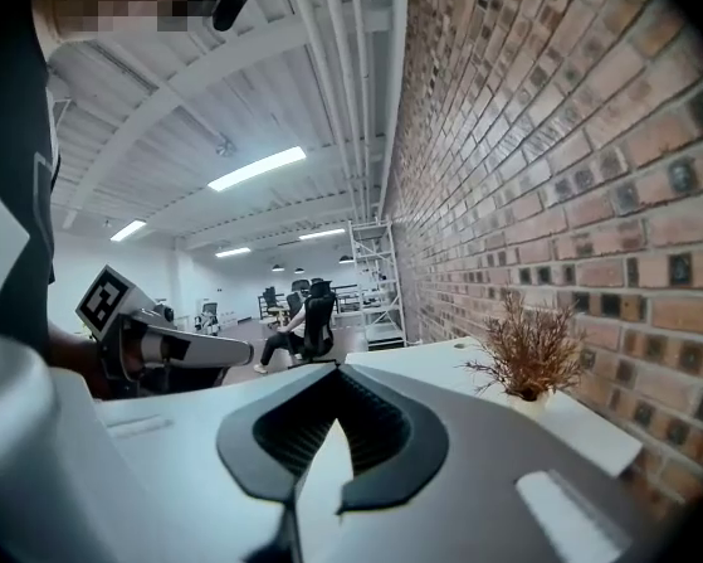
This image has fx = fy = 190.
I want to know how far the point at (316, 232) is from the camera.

428.8 cm.

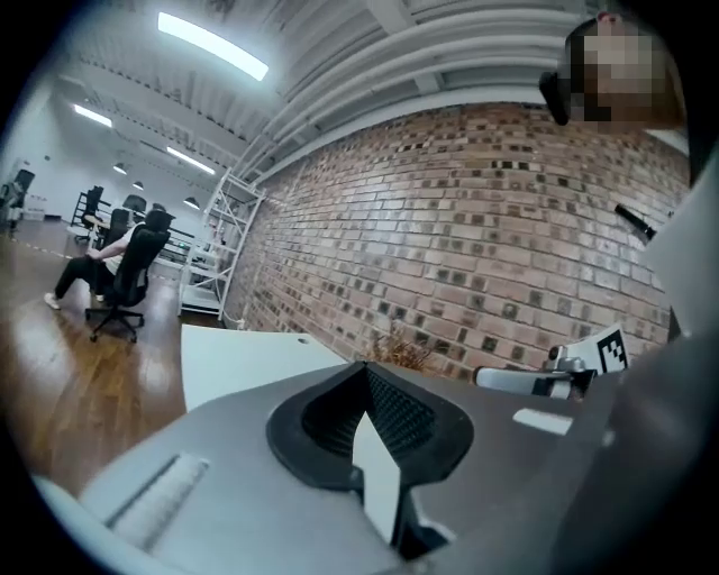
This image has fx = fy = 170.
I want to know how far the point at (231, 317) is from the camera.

172.5 cm.

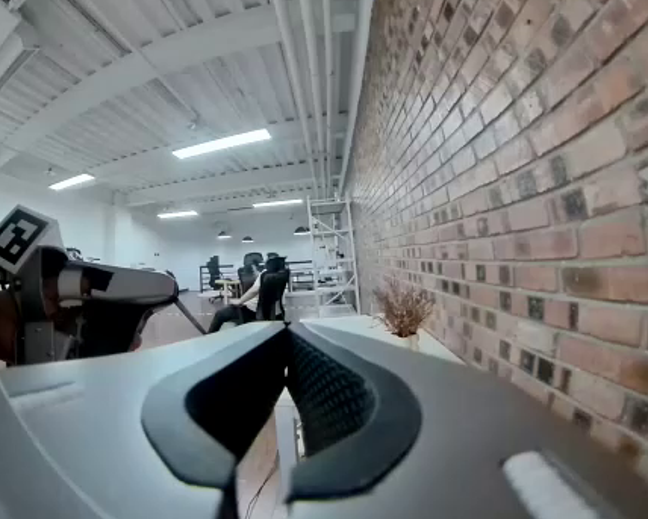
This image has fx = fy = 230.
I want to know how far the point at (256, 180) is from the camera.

425.2 cm.

